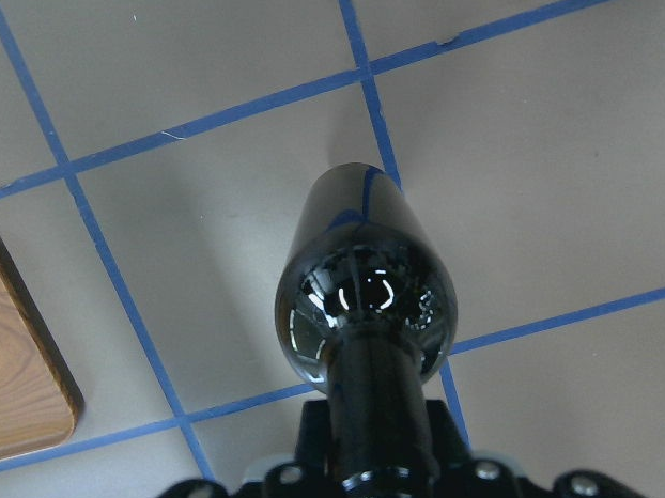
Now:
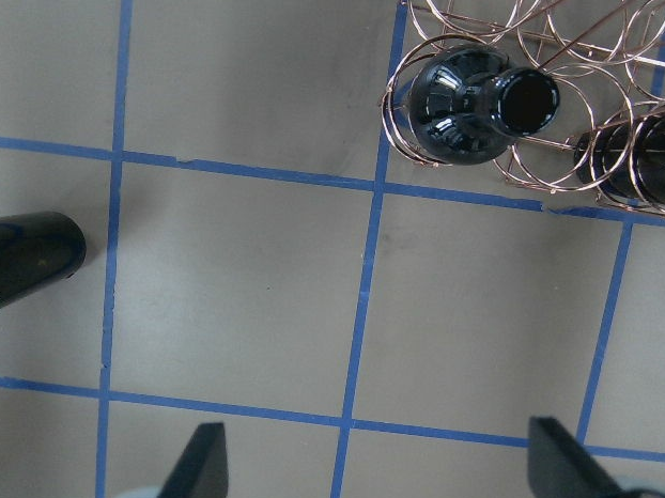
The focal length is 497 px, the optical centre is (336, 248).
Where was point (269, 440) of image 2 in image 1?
[644, 328]
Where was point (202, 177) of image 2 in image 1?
[477, 52]
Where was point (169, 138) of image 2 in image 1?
[421, 20]
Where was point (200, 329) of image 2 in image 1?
[528, 236]
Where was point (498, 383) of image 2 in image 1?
out of view
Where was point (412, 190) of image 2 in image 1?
out of view
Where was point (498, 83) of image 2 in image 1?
out of view
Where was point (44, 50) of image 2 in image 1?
out of view
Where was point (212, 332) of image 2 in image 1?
[543, 234]
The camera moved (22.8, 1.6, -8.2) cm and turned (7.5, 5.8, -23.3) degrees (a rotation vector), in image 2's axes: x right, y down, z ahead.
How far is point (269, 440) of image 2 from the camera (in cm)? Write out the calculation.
Same point in image 1: (644, 328)
Lens distortion: small
Without the rotation = (644, 328) rotated by (-7.5, -5.8, 23.3) degrees = (523, 495)
Disparity in x = 523 - 269 = 254 px
Pixels from centre = 523 - 336 = 187 px
Depth = (focal length · move right - pixels from centre · move ahead) / disparity = (497 · 22.8 - 187 · (-8.2)) / 254 = (11331.6 - (-1533.4)) / 254 = 12865 / 254 = 50.6 cm
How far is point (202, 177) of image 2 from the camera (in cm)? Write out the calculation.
Same point in image 1: (477, 52)
Lens distortion: small
Without the rotation = (477, 52) rotated by (-7.5, -5.8, 23.3) degrees = (470, 183)
Disparity in x = 470 - 202 = 268 px
Pixels from centre = 470 - 336 = 134 px
Depth = (focal length · move right - pixels from centre · move ahead) / disparity = (497 · 22.8 - 134 · (-8.2)) / 268 = (11331.6 - (-1098.8)) / 268 = 12430.4 / 268 = 46.4 cm
